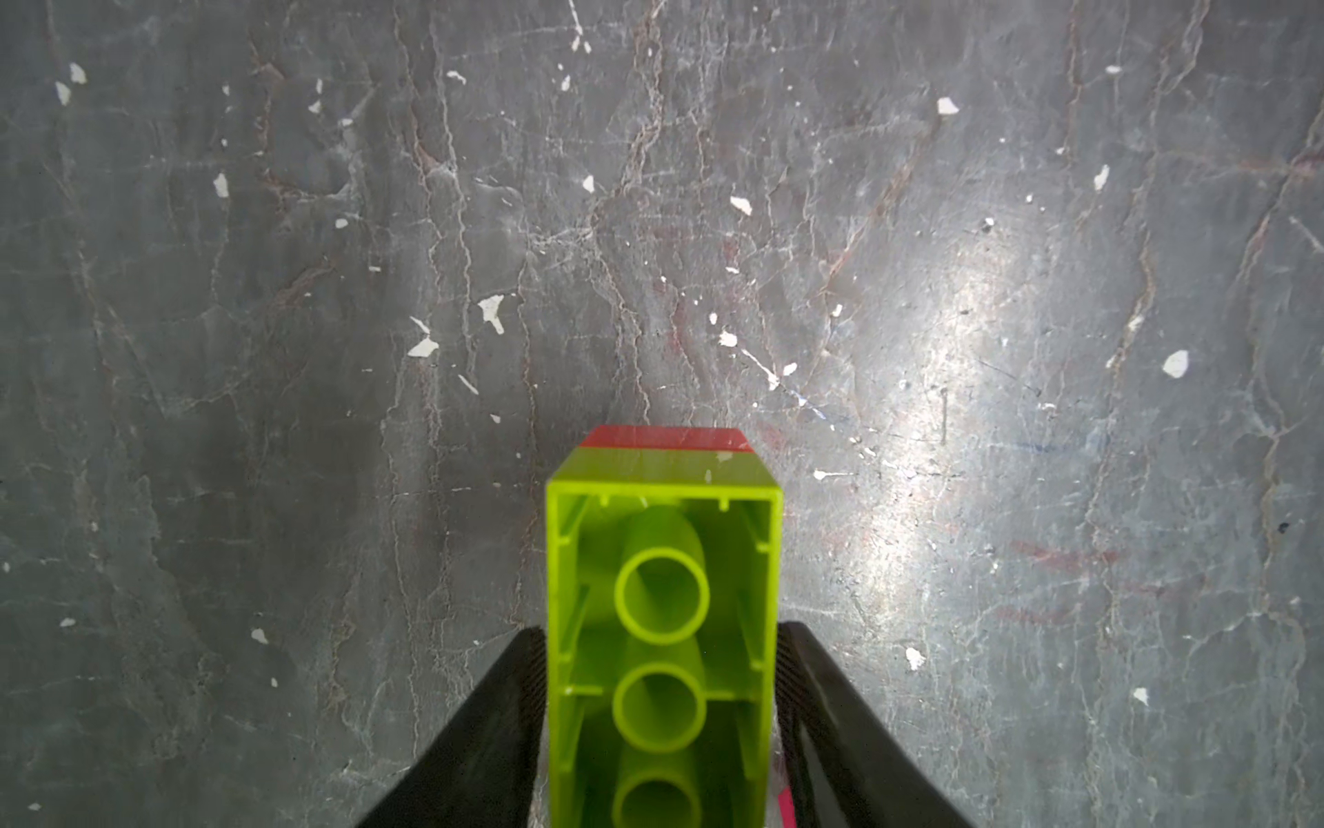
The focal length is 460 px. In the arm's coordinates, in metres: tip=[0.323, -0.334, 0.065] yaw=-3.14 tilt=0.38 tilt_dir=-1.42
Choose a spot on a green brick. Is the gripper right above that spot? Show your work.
Green brick: at (687, 653)
Going straight down, the gripper lands at: (661, 658)
Offset right in the picture ≈ 0.006 m
Offset up in the picture ≈ 0.014 m
Picture right, in the arm's axes = (cos(yaw), sin(yaw)) = (cos(-3.14), sin(-3.14)) = (-1.000, -0.002)
Picture up, in the arm's axes = (-sin(yaw), cos(yaw)) = (0.002, -1.000)
Move = offset right × picture right + offset up × picture up = 0.006 × (-1.000, -0.002) + 0.014 × (0.002, -1.000) = (-0.006, -0.014) m
Target = tip + move = (0.323, -0.334) + (-0.006, -0.014) = (0.317, -0.348) m
Length of the move = √((-0.006)² + (-0.014)²) = 0.015 m
Lined up (within 0.02 m)? 0.015 < 0.02, so yes
